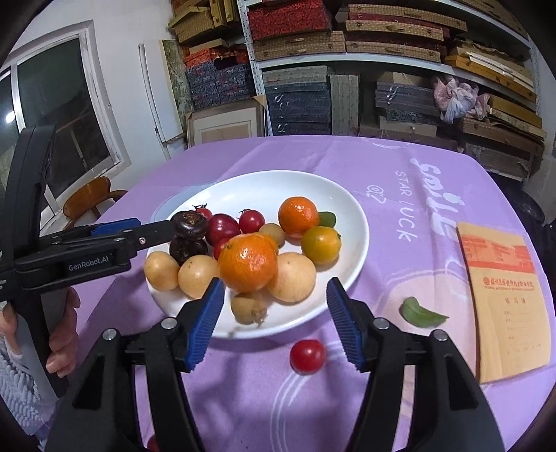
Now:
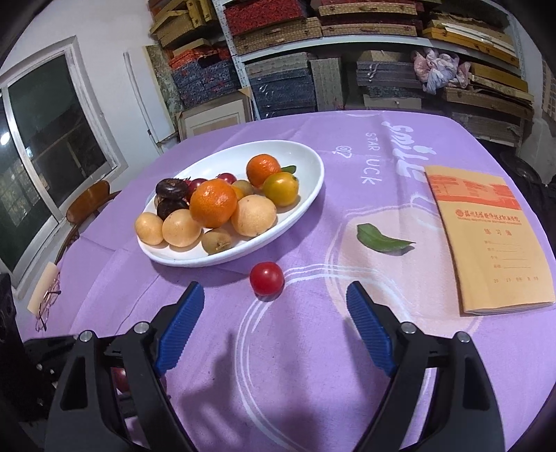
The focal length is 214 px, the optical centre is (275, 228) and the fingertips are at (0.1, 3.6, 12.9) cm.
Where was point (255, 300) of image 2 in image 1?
[292, 373]
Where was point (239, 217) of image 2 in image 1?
[278, 283]
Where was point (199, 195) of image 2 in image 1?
[234, 257]
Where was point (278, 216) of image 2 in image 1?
[316, 277]
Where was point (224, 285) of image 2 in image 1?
[256, 352]
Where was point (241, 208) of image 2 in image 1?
[280, 272]
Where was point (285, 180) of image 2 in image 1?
[327, 237]
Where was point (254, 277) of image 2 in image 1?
[295, 355]
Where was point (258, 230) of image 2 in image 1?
[297, 297]
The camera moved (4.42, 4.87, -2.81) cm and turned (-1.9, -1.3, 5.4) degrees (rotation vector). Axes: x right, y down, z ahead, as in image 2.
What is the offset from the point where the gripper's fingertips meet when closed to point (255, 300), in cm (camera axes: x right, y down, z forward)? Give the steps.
Same point in image 1: (292, 373)
Lens distortion: too large to triangulate
Estimated depth ~ 17.4 cm
Right of the camera ~ -1.7 cm
Down from the camera ~ 6.1 cm
Offset = (right, down, depth) - fingertips = (-1.7, 6.1, 17.4) - (0.1, 3.6, 12.9) = (-1.8, 2.5, 4.5) cm
Would closing now pinch that exact spot? no
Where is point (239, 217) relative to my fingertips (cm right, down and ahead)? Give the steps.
Same point in image 1: (278, 283)
Lens distortion: small
Without the rotation = (278, 283) rotated by (1.9, 1.3, -5.4) degrees = (288, 275)
Disparity in y = 275 - 217 = 58 px
Pixels from centre = 275 - 228 = 47 px
Depth = (focal length * move down - pixels from centre * move ahead) / disparity = (214 * 4.87 - 47 * (-2.81)) / 58 = (1042.18 - (-132.07)) / 58 = 1174.25 / 58 = 20.2 cm
Right of the camera = (x - centre x) * depth / focal length = (239 - 275) * 20.2 / 214 = -3.4 cm
Down from the camera = (y - centre y) * depth / focal length = (217 - 228) * 20.2 / 214 = -1.0 cm
Offset = (right, down, depth) - fingertips = (-3.4, -1.0, 20.2) - (0.1, 3.6, 12.9) = (-3.5, -4.6, 7.3) cm
Would closing now pinch that exact spot? no
